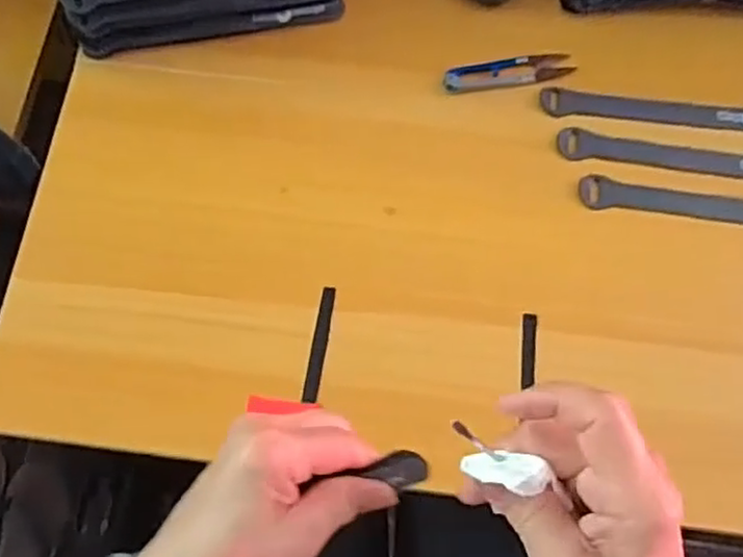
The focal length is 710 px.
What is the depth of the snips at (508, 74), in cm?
54.1
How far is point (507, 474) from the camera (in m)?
0.292
